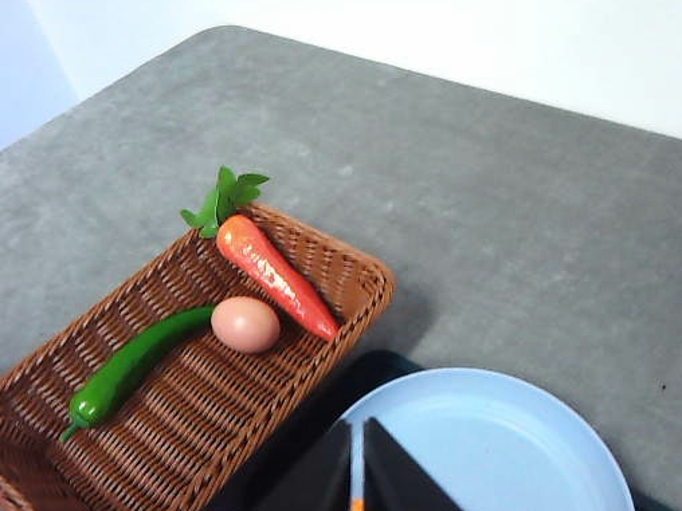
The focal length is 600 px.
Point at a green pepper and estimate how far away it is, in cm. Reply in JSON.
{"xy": [124, 372], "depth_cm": 46.5}
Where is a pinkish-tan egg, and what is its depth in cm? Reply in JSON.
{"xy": [246, 326], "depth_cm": 46.7}
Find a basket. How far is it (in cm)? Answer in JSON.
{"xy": [97, 500], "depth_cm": 42.8}
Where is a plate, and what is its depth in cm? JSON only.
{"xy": [524, 466], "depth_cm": 40.0}
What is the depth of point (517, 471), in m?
0.400
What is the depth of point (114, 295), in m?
0.488
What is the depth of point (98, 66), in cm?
118.2
